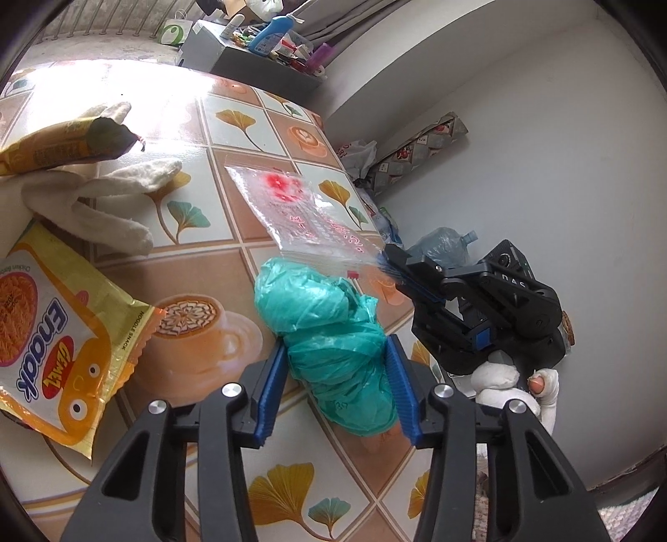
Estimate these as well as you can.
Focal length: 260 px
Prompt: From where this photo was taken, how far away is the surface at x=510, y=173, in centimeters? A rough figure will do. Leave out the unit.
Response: 113

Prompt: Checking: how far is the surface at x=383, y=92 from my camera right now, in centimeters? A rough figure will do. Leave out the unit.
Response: 101

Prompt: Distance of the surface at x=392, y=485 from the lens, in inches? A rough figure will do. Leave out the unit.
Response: 6

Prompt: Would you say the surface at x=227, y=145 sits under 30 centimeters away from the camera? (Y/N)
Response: Y

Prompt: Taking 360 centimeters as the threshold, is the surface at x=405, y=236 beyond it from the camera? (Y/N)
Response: N

